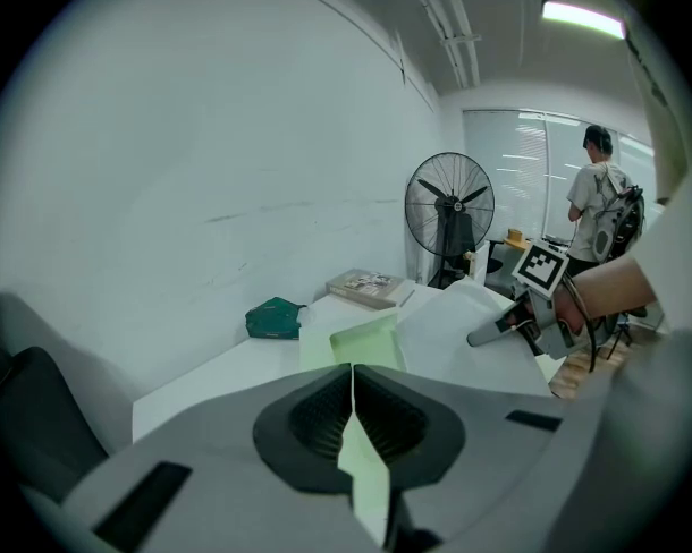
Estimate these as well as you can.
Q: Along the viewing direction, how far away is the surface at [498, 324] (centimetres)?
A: Roughly 19.0 cm from the viewpoint.
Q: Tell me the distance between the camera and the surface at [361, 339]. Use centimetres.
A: About 37.9 cm from the camera.
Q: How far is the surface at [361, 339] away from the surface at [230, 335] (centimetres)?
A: About 36.4 cm.
